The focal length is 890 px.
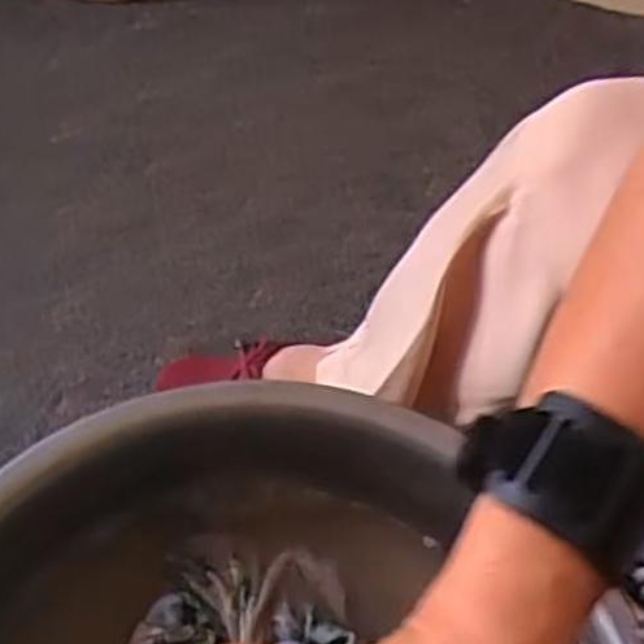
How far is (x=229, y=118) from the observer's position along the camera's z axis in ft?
3.010

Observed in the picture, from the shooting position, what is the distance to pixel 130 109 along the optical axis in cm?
91.4

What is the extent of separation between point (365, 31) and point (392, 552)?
2.087 ft

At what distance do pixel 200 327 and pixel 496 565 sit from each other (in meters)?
0.570

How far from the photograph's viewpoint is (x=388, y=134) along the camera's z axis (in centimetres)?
90.4

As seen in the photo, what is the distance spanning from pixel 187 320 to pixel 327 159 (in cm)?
22.5

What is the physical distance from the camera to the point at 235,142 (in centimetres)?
89.7

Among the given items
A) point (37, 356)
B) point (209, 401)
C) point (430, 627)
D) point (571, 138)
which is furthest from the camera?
point (37, 356)

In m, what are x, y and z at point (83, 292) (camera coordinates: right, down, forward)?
(-0.212, -0.026, 0.794)

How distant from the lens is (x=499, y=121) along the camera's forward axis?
917 millimetres

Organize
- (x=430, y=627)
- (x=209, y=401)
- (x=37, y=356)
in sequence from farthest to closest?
1. (x=37, y=356)
2. (x=209, y=401)
3. (x=430, y=627)

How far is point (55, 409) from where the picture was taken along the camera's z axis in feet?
2.400

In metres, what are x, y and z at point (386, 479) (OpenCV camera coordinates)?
(0.035, 0.085, 0.479)

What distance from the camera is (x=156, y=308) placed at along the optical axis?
790 millimetres

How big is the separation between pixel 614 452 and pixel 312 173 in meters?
0.676

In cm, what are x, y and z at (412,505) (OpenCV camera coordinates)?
(4.9, 10.0, 48.3)

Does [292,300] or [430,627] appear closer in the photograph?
[430,627]

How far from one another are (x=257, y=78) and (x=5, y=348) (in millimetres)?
389

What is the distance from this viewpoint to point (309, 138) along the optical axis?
897mm

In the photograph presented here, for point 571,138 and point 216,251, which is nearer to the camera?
point 571,138

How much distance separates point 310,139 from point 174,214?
160 millimetres

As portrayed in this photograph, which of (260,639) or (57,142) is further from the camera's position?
(57,142)

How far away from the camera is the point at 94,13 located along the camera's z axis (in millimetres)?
984
